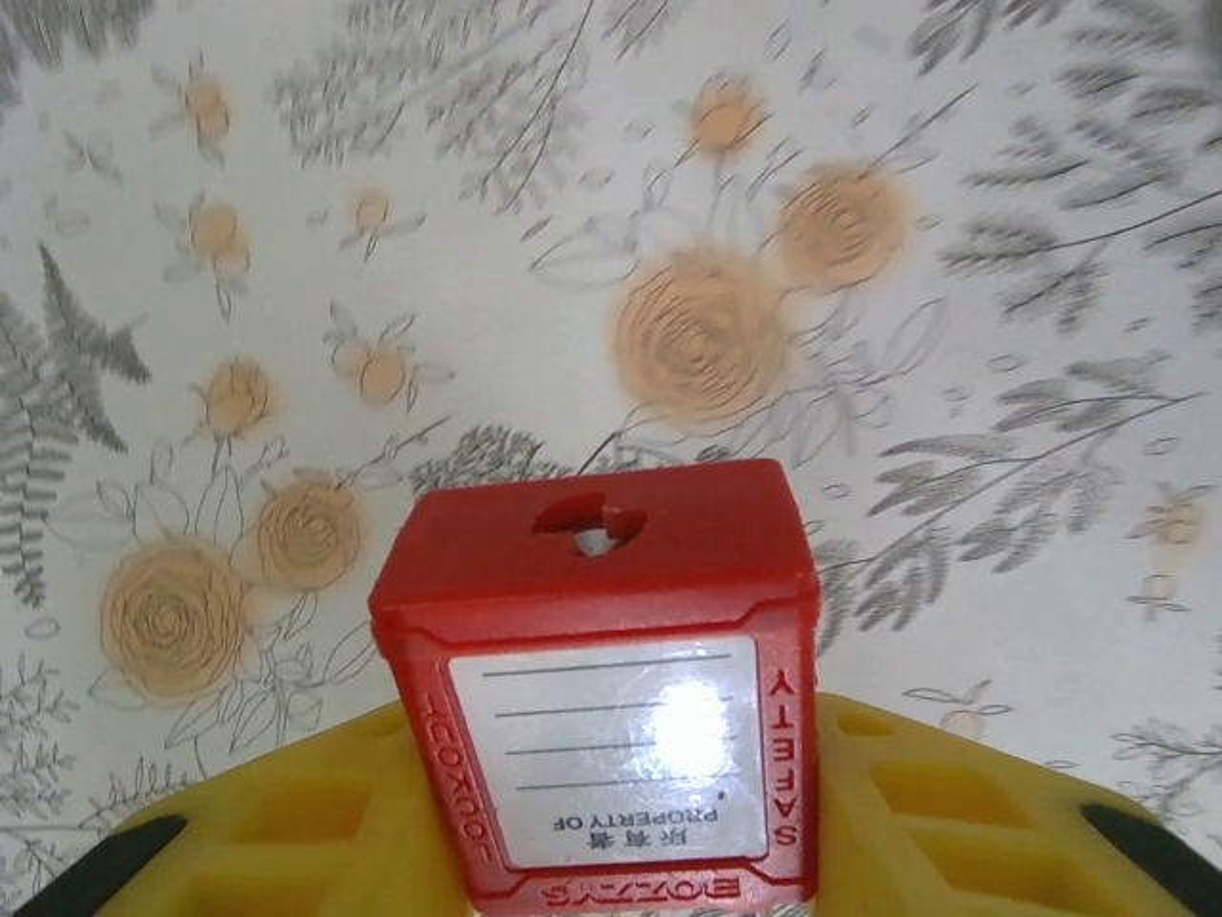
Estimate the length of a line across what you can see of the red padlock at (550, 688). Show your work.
True size ≈ 3.7 cm
Endpoints: (399, 691), (813, 684)
Apparent size = √((813 − 399)² + (691 − 684)²) = 414 px
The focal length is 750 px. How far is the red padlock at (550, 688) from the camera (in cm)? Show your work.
Distance = focal length × true size / apparent size = 750 × 3.7 / 414 = 6.7 cm
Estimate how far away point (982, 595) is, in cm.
16.3
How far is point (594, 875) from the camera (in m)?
0.076
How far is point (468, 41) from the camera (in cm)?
18.7
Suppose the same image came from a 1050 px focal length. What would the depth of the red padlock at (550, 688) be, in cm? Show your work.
Distance = focal length × true size / apparent size = 1050 × 3.7 / 414 = 9.4 cm
